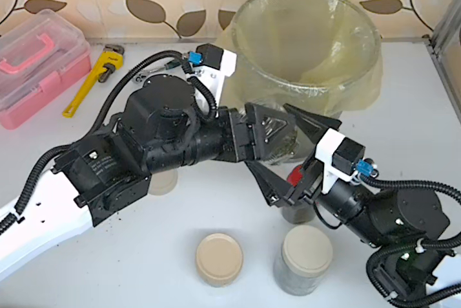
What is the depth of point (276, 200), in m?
0.614
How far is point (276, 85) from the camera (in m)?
0.792
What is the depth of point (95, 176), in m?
0.491
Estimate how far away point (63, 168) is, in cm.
49.5
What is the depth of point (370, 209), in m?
0.579
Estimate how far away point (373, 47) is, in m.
0.839
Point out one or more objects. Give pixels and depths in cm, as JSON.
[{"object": "pink plastic toolbox", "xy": [15, 76], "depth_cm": 101.4}, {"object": "beige lid tall jar", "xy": [306, 251], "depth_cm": 76.0}, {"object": "beige lid short jar", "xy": [219, 260], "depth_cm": 81.1}]
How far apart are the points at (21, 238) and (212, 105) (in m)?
0.248
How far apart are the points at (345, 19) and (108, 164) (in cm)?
59.7
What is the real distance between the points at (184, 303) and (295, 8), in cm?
59.5
